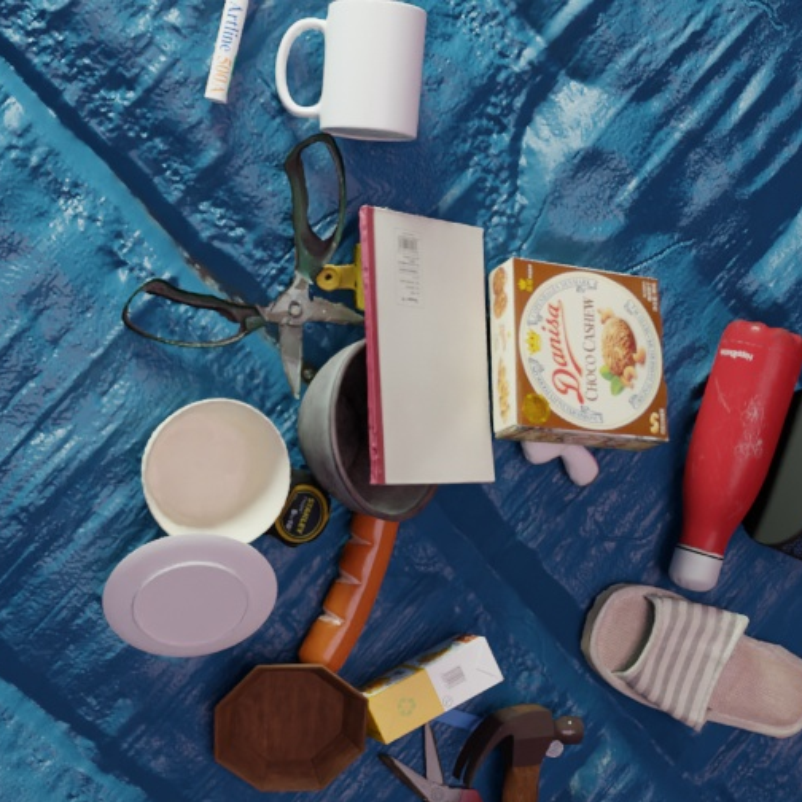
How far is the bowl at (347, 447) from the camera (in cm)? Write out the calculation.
Opposite edges: (325, 362), (405, 521)
Actual size parallel to the image plane ≈ 13.9 cm
Apparent size = sqrt((405 - 325)^2 + (521 - 362)^2) = 178 px
Focal length ≈ 1460 px
Depth = focal length * actual size / apparent size = 1460 * 13.9 / 178 = 114.0 cm
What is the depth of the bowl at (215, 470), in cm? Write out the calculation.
Opposite edges: (140, 470), (290, 470)
Actual size parallel to the image plane ≈ 11.5 cm
Apparent size = 290 - 140 = 150 px
Depth = focal length * actual size / apparent size = 1460 * 11.5 / 150 = 111.9 cm
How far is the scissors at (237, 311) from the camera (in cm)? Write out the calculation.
Opposite edges: (125, 329), (334, 138)
Actual size parallel to the image plane ≈ 21.6 cm
Apparent size = sqrt((334 - 125)^2 + (329 - 138)^2) = 283 px
Depth = focal length * actual size / apparent size = 1460 * 21.6 / 283 = 111.4 cm
